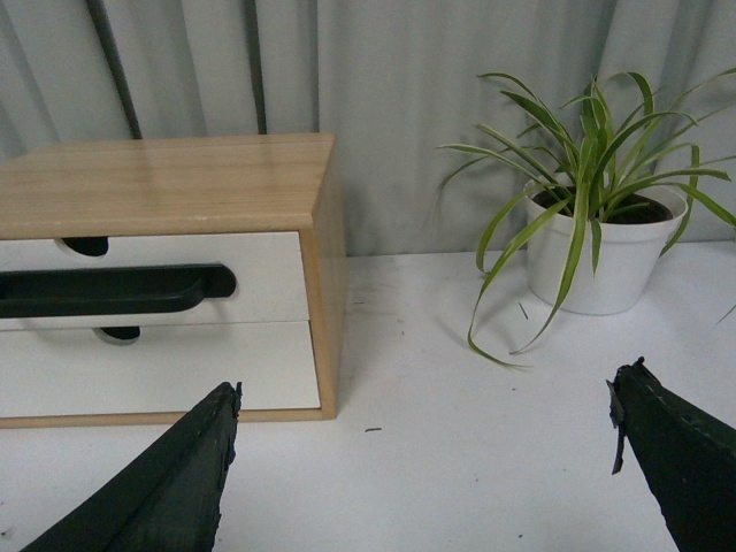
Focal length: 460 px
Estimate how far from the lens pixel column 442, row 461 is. 40.0 cm
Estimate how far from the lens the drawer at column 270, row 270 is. 34.8 cm
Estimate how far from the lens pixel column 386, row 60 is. 56.7 cm
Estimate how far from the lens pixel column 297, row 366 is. 40.2 cm
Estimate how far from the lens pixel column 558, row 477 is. 38.2 cm
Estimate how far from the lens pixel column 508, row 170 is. 65.1 cm
